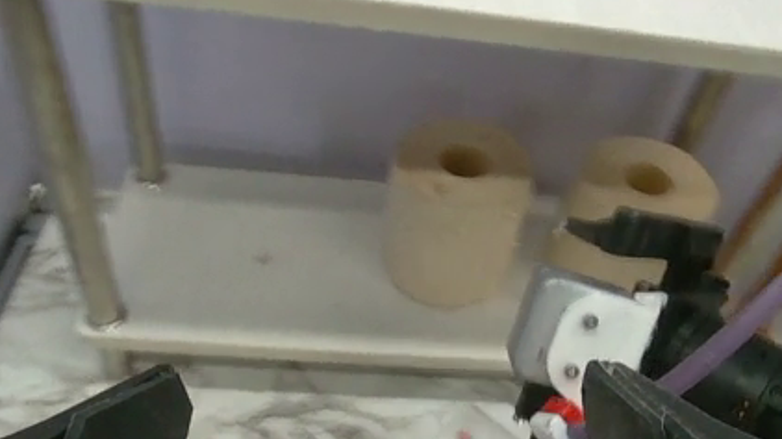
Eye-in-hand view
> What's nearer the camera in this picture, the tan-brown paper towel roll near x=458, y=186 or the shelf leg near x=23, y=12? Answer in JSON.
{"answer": "shelf leg"}
